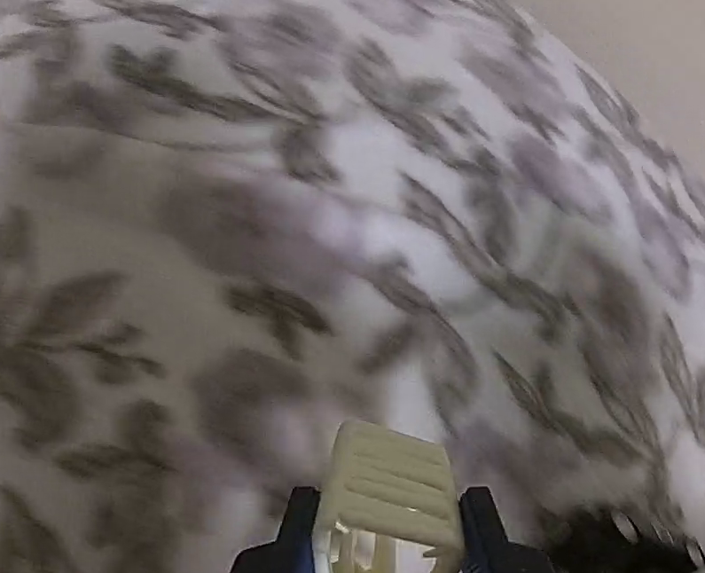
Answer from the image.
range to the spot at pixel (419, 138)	24.1cm
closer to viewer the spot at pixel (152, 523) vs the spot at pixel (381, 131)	the spot at pixel (152, 523)
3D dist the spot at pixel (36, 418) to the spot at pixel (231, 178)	10.6cm
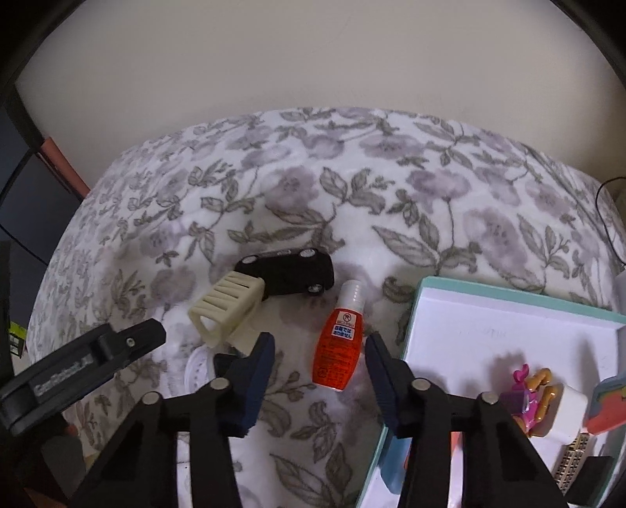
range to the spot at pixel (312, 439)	13.7cm
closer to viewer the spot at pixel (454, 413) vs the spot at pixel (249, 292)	the spot at pixel (454, 413)
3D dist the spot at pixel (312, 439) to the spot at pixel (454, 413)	11.0cm
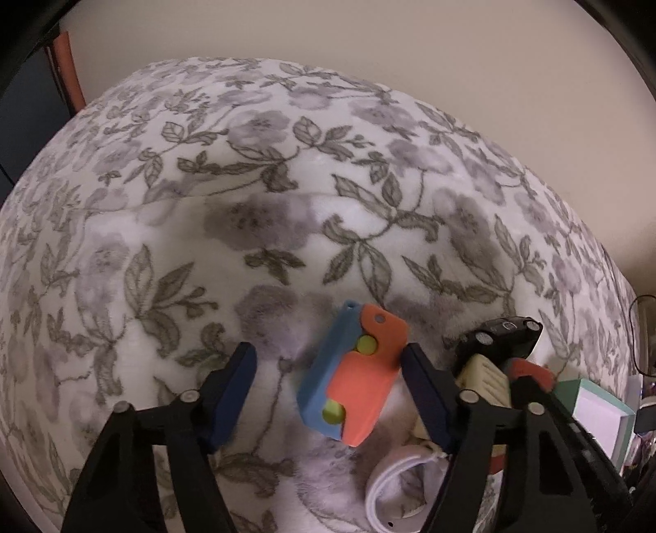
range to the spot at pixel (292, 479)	10.5cm
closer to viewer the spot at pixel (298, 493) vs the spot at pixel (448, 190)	the spot at pixel (298, 493)
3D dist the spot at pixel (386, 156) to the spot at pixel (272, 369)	19.4cm
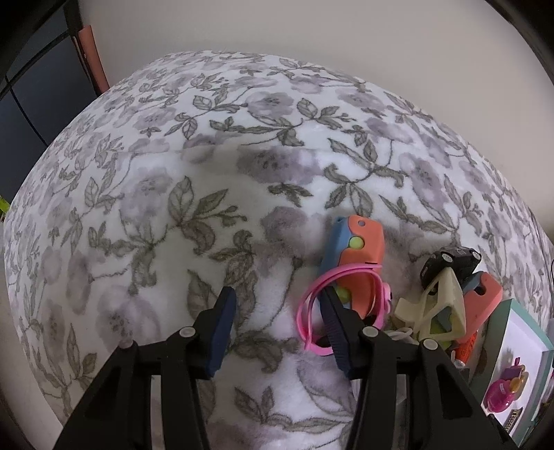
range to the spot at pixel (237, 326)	13.4cm
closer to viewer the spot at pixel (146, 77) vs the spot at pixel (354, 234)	the spot at pixel (354, 234)
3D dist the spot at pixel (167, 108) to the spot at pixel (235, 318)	30.3cm
